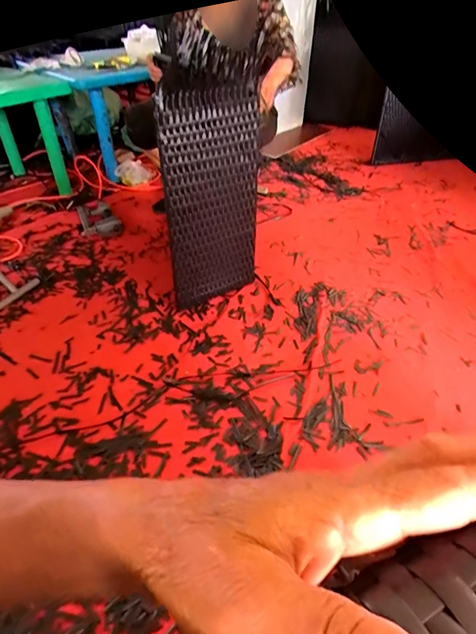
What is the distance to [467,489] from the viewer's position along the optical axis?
12.3cm

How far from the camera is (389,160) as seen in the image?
230.6 centimetres

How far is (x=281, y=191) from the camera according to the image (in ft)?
6.634

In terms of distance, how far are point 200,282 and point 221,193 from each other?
0.909ft

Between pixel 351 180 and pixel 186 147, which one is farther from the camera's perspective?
pixel 351 180

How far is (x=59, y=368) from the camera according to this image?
111.4cm

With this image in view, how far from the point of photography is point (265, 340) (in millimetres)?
1197

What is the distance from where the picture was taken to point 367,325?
125.1 centimetres

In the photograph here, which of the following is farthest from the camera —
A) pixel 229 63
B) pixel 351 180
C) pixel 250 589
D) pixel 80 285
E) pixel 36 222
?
pixel 351 180

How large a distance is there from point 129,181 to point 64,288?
0.793 m

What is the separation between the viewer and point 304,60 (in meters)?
2.460

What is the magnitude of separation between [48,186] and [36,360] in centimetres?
134.8

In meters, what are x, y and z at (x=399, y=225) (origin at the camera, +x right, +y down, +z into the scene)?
(0.680, -0.383, 1.719)

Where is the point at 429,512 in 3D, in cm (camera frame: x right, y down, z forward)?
(5.8, 5.9, 12.4)

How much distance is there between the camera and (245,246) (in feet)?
4.244

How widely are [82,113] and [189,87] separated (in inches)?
64.70

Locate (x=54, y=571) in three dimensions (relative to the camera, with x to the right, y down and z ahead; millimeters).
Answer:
(-72, 99, 160)

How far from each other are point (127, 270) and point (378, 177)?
4.667 ft

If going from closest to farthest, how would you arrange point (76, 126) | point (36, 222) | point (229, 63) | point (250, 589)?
point (250, 589)
point (229, 63)
point (36, 222)
point (76, 126)

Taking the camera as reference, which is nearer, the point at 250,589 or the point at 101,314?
the point at 250,589

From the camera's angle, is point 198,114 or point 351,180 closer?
point 198,114

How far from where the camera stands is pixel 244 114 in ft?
3.403

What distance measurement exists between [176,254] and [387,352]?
2.179 ft
